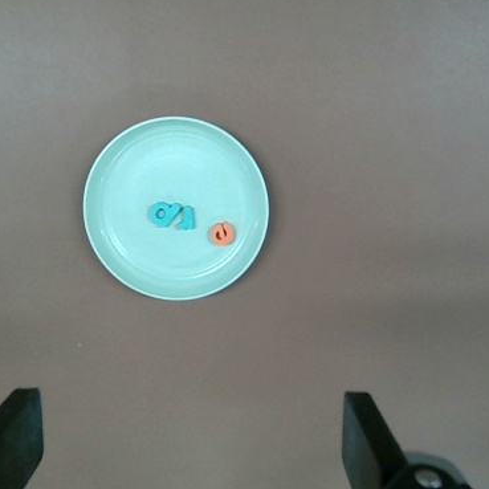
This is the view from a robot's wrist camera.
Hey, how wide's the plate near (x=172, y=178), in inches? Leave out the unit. 7.8
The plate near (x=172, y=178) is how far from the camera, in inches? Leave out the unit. 22.1
